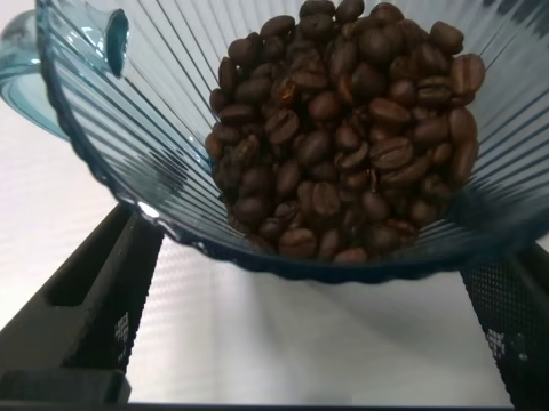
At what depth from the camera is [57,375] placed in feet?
0.208

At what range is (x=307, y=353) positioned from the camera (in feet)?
0.452

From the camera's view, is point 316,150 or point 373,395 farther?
point 373,395

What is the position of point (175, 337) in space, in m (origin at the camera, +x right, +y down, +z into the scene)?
(-0.038, 0.051, 0.143)

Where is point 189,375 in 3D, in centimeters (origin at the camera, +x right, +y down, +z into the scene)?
(-3.2, 6.4, 13.9)

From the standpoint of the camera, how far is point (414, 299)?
139 millimetres

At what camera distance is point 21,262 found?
0.156m

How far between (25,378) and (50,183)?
123 mm

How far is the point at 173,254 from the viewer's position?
0.496ft

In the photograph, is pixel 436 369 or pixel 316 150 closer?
pixel 316 150

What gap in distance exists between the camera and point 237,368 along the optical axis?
13.9 centimetres

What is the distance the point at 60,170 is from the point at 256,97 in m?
0.107

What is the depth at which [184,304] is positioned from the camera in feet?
0.479

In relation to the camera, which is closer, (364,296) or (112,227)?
(112,227)

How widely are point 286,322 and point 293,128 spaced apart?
7.5cm

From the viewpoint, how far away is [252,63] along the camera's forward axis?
0.114m

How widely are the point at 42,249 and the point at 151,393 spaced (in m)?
0.076
